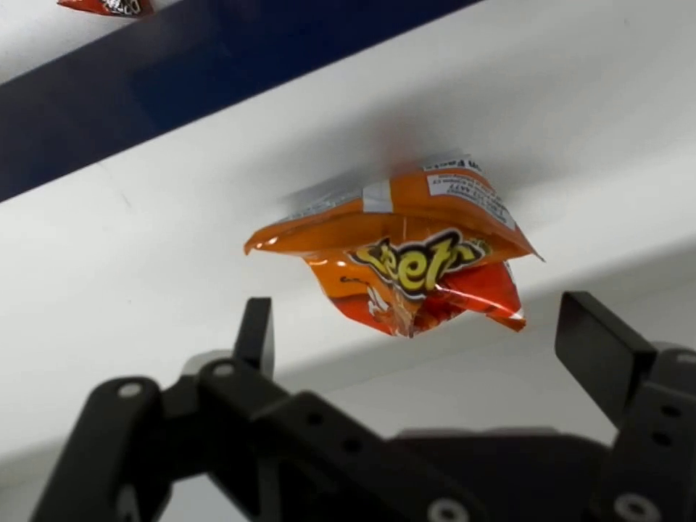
**Is point (334,425) at a shallower depth than point (436,123)? Return JSON.**
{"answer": true}

**Between the orange packet at (384,225) and point (565,421), what's the distance? Answer in meters. A rough figure will do. Return JSON.**
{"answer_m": 0.28}

**Is the orange packet at (384,225) further back in the scene than point (81,383)? Return JSON.**
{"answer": false}

**What's the camera's distance to point (45,459)? Answer in meters. A rough figure will do. Return JSON.**
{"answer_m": 0.44}

